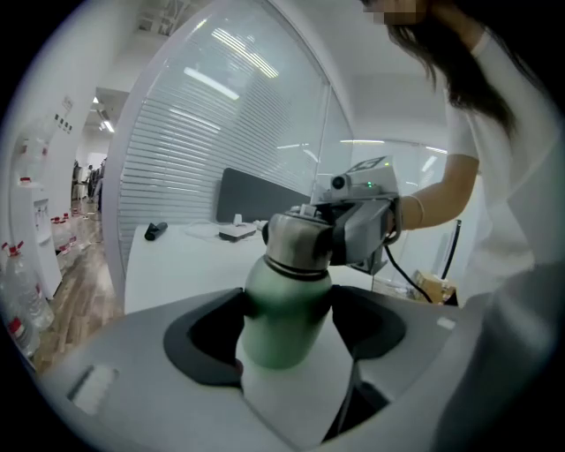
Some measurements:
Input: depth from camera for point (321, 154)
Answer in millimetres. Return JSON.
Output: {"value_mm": 1193}
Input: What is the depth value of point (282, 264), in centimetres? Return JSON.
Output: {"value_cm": 9.2}
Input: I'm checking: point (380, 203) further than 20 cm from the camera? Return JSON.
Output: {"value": false}
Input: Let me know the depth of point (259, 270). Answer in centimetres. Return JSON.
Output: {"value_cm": 9.8}
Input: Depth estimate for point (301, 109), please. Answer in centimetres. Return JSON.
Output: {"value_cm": 81.2}
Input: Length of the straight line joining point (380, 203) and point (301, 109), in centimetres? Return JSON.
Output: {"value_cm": 111.1}
